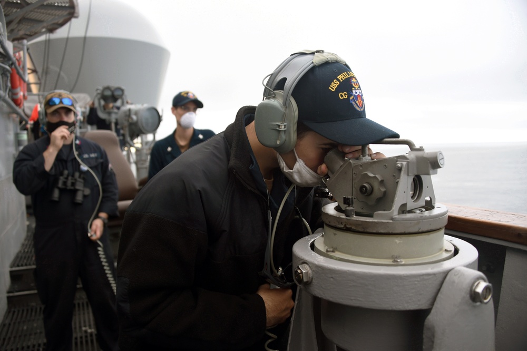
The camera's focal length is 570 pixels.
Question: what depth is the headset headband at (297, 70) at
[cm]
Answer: 102.9cm

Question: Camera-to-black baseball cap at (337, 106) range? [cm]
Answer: 102.4cm

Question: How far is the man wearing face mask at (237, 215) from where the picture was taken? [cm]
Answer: 105.2cm

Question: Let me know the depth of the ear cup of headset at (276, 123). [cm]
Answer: 101.1cm

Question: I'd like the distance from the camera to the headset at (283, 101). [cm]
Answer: 102.3cm

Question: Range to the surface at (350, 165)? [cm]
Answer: 96.8cm

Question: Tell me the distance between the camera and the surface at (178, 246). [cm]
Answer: 98.4cm

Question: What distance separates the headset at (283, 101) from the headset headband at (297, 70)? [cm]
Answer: 6.3cm

